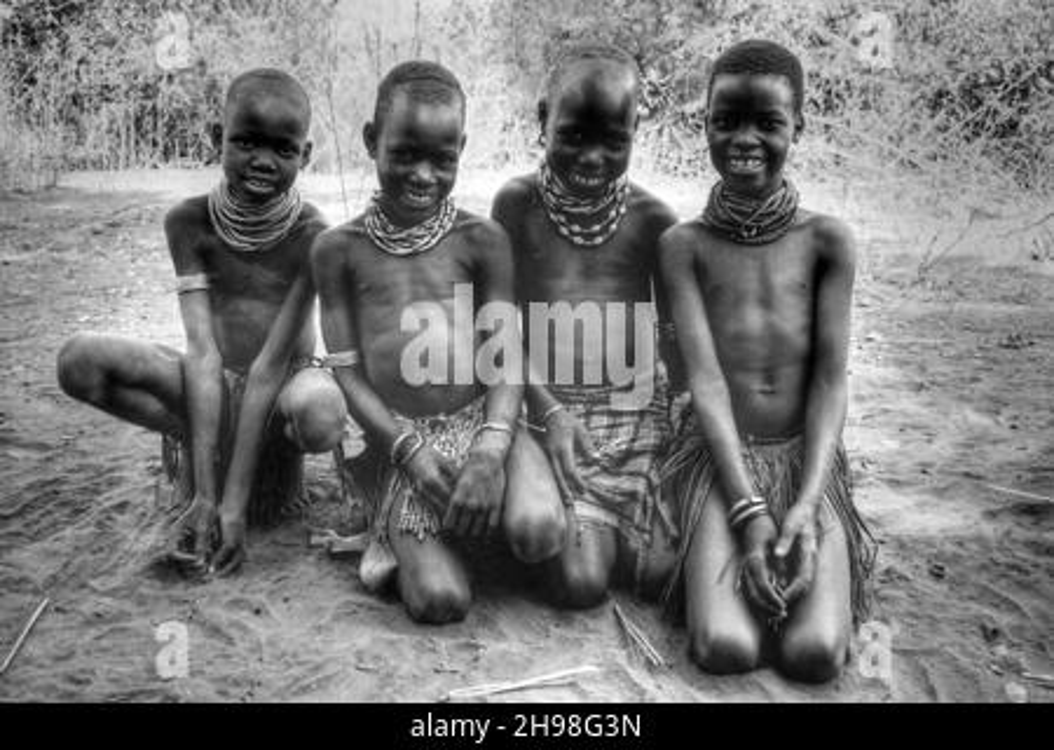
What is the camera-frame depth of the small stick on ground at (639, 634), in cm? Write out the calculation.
Edge pixels: (612, 606), (665, 666)
Real span across the view ≈ 17.8 cm
Span in the image = √((665 − 612)² + (666 − 606)²) = 80 px
Focal length ≈ 950 px
Distance from the camera = focal length × real span / span in the image = 950 × 17.8 / 80 = 211.4 cm
